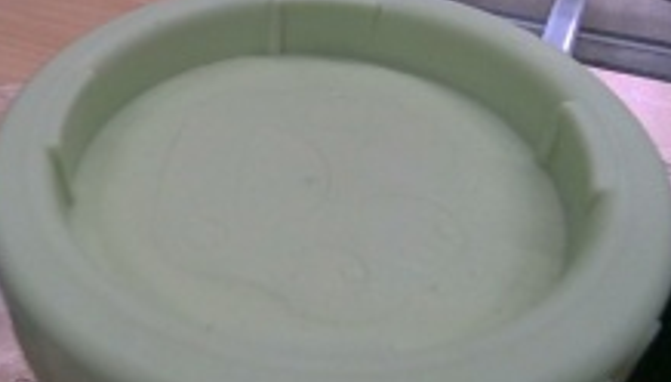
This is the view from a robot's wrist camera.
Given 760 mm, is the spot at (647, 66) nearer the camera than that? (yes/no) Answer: no
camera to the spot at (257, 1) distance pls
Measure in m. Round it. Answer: Its depth is about 0.09 m.
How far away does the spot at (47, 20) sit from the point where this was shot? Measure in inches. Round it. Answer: That's 14 in.
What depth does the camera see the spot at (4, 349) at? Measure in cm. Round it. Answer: That's 19 cm.
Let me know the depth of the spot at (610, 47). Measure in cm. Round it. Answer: It's 169 cm away.
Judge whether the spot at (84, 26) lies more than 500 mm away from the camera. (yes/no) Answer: no
